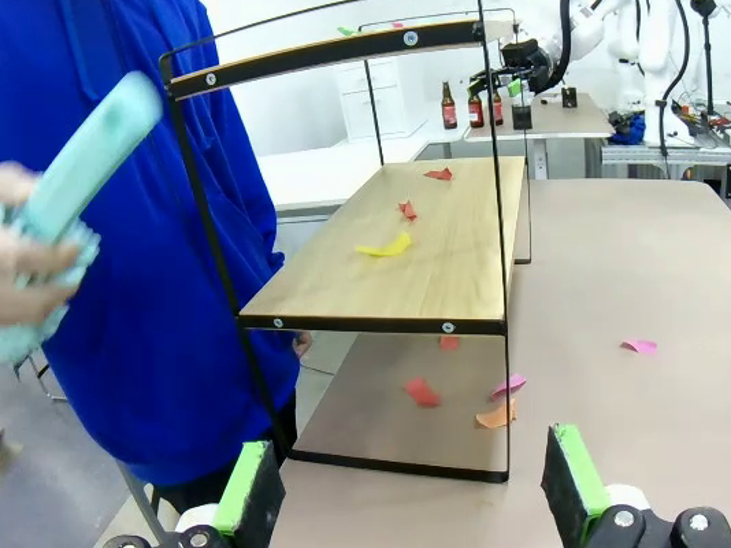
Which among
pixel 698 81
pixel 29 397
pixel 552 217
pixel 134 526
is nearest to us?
pixel 552 217

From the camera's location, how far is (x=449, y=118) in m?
2.29

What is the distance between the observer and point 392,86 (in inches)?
82.53

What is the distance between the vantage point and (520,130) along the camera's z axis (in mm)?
2056

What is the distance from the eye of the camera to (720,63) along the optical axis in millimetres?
2718

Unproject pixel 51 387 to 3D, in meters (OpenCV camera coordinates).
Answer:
(-1.605, 0.555, 2.137)

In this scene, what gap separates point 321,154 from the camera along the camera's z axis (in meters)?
1.66

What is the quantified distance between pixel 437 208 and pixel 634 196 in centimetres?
58.9

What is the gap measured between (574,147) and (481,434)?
11.669 ft

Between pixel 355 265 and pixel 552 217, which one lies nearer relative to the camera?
pixel 355 265

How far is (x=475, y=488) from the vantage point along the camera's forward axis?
1.234 ft

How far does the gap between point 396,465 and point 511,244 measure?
21.2cm

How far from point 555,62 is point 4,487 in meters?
2.32

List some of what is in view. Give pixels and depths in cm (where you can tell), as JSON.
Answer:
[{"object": "shelf", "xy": [441, 276], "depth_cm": 37.0}, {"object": "duster", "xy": [78, 181]}]

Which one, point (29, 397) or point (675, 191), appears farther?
point (29, 397)

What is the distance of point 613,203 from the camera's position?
0.86 metres

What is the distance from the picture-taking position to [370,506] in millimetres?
381

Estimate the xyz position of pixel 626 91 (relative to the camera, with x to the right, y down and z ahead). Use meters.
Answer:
(1.741, -1.251, 2.880)
